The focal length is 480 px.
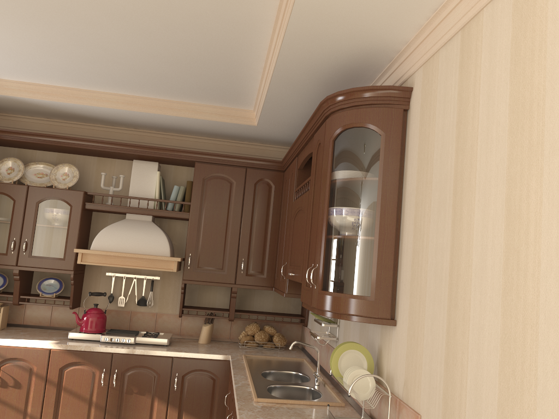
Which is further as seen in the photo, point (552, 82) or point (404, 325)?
point (404, 325)

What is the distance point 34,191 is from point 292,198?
194cm

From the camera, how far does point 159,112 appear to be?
351cm

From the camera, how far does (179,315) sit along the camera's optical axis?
3724 mm

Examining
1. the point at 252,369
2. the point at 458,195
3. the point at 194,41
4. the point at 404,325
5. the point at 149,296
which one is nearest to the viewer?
the point at 458,195

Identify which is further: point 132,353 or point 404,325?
point 132,353

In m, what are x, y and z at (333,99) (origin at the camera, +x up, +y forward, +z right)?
(0.52, 2.27, 0.25)

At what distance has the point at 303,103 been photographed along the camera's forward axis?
3006 millimetres

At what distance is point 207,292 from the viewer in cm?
399

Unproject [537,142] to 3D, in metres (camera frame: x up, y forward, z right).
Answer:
(0.17, 1.21, 0.65)

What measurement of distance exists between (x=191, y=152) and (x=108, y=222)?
3.03 ft

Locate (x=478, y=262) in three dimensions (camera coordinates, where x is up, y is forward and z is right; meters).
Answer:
(-0.16, 1.43, 0.59)

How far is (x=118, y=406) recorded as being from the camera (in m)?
3.26

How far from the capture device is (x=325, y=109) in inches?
93.3

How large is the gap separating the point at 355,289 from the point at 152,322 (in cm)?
235

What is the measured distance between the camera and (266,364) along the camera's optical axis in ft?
10.4

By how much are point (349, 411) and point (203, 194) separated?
204cm

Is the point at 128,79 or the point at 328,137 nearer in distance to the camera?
the point at 328,137

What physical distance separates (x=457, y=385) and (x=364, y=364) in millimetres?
718

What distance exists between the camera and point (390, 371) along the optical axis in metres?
2.03

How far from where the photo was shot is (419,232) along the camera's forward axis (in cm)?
188

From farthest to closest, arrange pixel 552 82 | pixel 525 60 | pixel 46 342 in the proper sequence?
pixel 46 342
pixel 525 60
pixel 552 82

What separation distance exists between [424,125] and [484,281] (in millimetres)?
770
